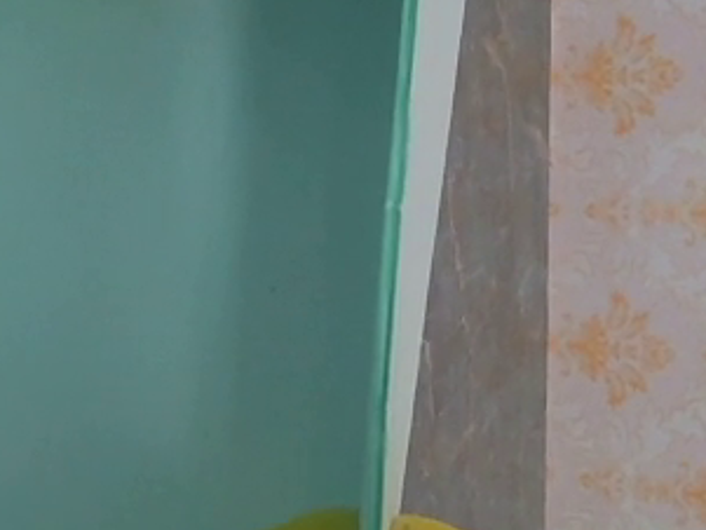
> Quick one: depth of the surface at (460, 64), in mm? Answer in JSON.
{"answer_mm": 372}
> From where the camera stands, is the surface at (648, 216) or the surface at (287, 10) closer? Answer in JSON.
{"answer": "surface at (287, 10)"}
> Going by depth from the camera, is the surface at (52, 472) the nearer one relative to the surface at (554, 507)? Answer in JSON.
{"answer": true}
> is the surface at (277, 345) closer than 300mm to the camera
Answer in JSON.
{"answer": true}
> The surface at (554, 507) is how far from the surface at (52, 472), in mm? Answer in JSON.
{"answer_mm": 414}
> Tell me the distance from the viewpoint to the surface at (277, 71). Answer in mm. Answer in JSON.
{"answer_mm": 136}
